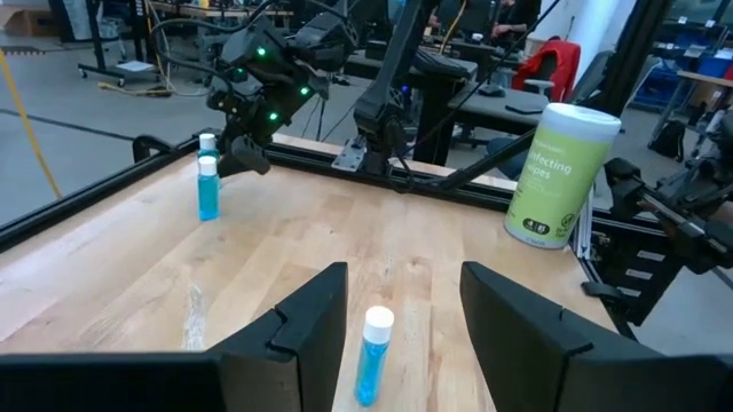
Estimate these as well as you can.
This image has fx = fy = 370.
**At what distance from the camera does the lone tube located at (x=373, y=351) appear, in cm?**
I'd estimate 29.9 cm.

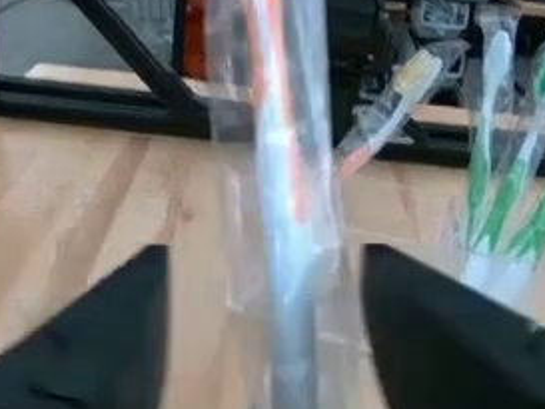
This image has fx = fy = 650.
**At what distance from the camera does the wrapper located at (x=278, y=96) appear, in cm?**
I'd estimate 10.0 cm.

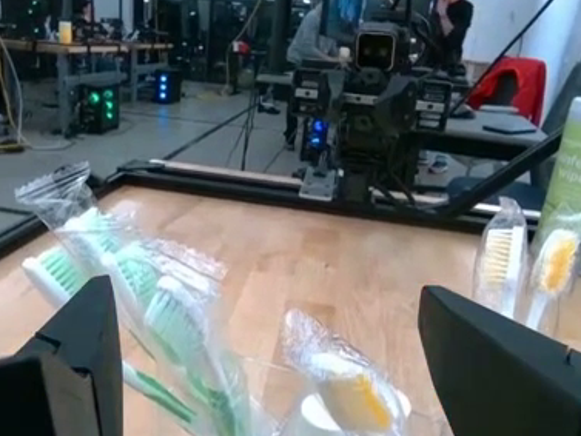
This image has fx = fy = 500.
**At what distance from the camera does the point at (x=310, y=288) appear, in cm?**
I'd estimate 53.1 cm.

